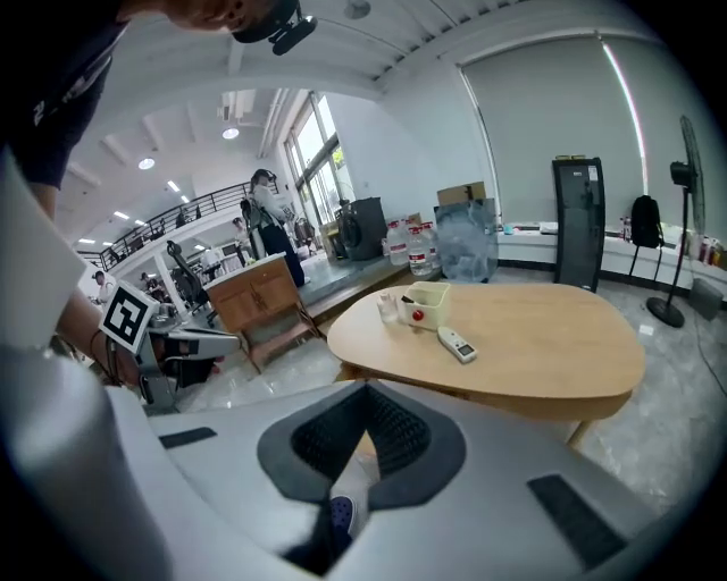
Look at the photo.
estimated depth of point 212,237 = 506 centimeters
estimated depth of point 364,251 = 248 centimeters
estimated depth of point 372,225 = 238 centimeters
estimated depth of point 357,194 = 307 centimeters
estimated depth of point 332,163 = 357 centimeters
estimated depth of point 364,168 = 263 centimeters
